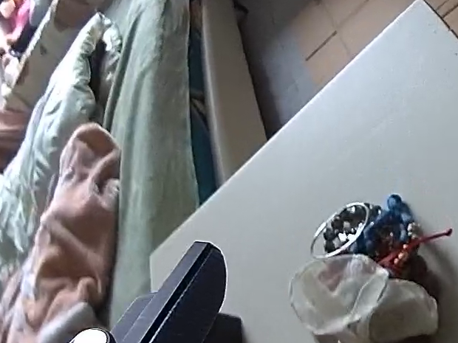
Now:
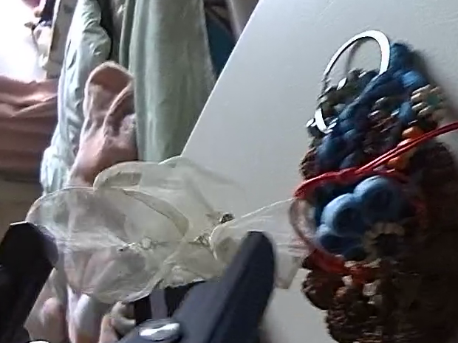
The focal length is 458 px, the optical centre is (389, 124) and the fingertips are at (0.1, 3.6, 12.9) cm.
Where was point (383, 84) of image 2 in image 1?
[388, 217]
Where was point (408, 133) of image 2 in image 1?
[405, 248]
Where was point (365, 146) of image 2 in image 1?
[376, 251]
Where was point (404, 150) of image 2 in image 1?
[402, 256]
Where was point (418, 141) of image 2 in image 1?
[409, 251]
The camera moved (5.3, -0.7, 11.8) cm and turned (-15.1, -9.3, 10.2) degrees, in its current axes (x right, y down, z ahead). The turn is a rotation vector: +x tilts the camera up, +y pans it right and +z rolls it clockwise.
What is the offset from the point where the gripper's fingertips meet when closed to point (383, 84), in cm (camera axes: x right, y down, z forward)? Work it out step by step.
Match in image 1: (388, 217)
Lens distortion: small
With the camera's turn undone = (388, 217) rotated by (15.1, 9.3, -10.2) degrees = (468, 88)
Shift in x = 468 - 383 = 85 px
Pixels from centre = 468 - 389 = 79 px
Depth = (focal length * move right - pixels from centre * move ahead) / shift = (458 * 5.3 - 79 * 11.8) / 85 = (2427.4 - 932.2) / 85 = 1495.2 / 85 = 17.6 cm
Right of the camera = (x - centre x) * depth / focal length = (383 - 389) * 17.6 / 458 = -0.2 cm
Down from the camera = (y - centre y) * depth / focal length = (84 - 124) * 17.6 / 458 = -1.5 cm
From the fingertips = (right, down, depth) - fingertips = (-0.2, -1.5, 17.6) - (0.1, 3.6, 12.9) = (-0.3, -5.1, 4.7) cm
Between the fingers? no
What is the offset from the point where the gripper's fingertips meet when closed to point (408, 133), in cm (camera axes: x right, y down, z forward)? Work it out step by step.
Match in image 1: (405, 248)
Lens distortion: small
With the camera's turn undone = (405, 248) rotated by (15.1, 9.3, -10.2) degrees = (490, 115)
Shift in x = 490 - 408 = 82 px
Pixels from centre = 490 - 389 = 101 px
Depth = (focal length * move right - pixels from centre * move ahead) / shift = (458 * 5.3 - 101 * 11.8) / 82 = (2427.4 - 1191.8) / 82 = 1235.6 / 82 = 15.1 cm
Right of the camera = (x - centre x) * depth / focal length = (408 - 389) * 15.1 / 458 = 0.6 cm
Down from the camera = (y - centre y) * depth / focal length = (133 - 124) * 15.1 / 458 = 0.3 cm
From the fingertips = (right, down, depth) - fingertips = (0.6, 0.3, 15.1) - (0.1, 3.6, 12.9) = (0.5, -3.3, 2.2) cm
Between the fingers? no
